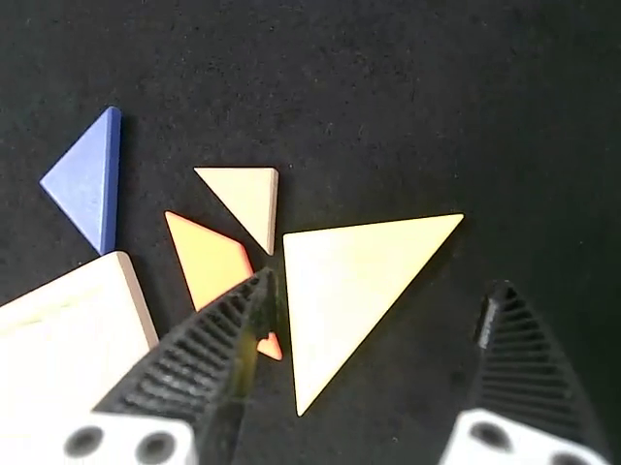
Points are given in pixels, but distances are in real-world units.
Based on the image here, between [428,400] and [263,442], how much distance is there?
0.065 m

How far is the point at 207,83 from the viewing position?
18.7 centimetres

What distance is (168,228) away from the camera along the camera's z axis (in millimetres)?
185

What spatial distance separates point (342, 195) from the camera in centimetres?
17.2

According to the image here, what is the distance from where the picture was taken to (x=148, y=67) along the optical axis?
19.2 cm

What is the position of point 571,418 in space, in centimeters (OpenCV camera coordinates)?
(4.7, 3.4, 7.7)

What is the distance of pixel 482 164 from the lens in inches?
6.43

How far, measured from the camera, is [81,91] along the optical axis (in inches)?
7.76

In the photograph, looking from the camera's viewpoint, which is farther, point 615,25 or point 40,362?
point 40,362

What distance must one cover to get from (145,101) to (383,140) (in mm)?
104

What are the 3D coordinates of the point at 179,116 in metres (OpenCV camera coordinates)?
(-0.053, -0.046, 0.188)

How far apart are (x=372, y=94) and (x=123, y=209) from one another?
11.4 cm

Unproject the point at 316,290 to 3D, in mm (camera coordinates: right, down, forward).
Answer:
(5, 25, 168)

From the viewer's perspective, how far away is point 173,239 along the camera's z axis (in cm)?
18.4

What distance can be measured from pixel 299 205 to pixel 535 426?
11.5cm

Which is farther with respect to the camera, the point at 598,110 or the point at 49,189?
the point at 49,189

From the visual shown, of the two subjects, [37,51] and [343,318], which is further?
[37,51]

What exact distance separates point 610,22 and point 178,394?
188 millimetres

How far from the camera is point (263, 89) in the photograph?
7.16 inches

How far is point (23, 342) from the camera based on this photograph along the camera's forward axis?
19.2 centimetres

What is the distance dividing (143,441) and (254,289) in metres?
0.051
